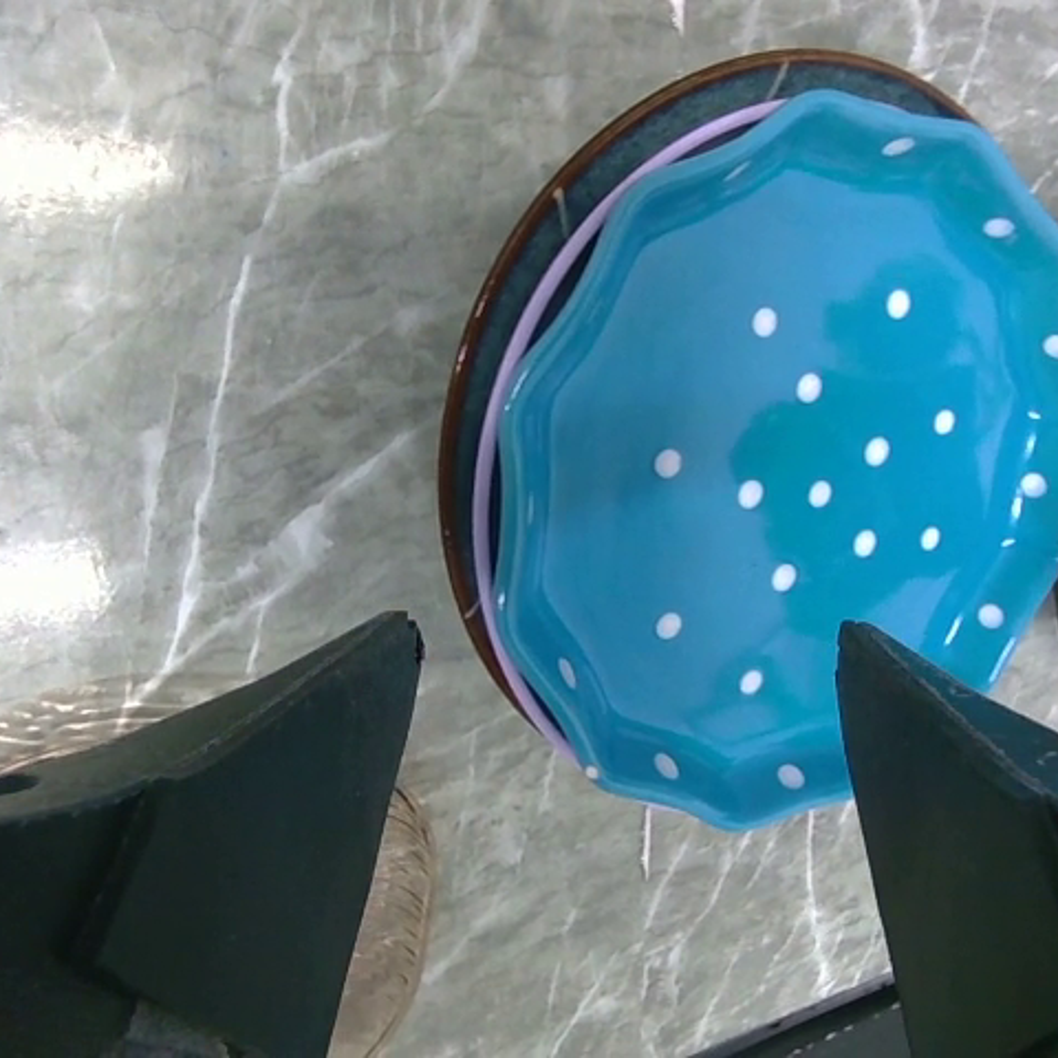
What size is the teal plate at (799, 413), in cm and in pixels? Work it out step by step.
Actual size ≈ 19.2 cm
Opposite edges: (606, 787), (985, 136)
Apparent size = √((985 - 606)² + (787 - 136)²) = 753 px
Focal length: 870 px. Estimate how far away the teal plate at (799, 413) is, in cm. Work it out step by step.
Depth = focal length · actual size / apparent size = 870 · 19.2 / 753 = 22.2 cm
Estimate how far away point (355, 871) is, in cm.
12.1
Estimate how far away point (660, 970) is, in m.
0.360
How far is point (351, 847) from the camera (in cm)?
11.9
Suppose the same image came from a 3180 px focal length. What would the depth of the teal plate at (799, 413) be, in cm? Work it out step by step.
Depth = focal length · actual size / apparent size = 3180 · 19.2 / 753 = 81.1 cm
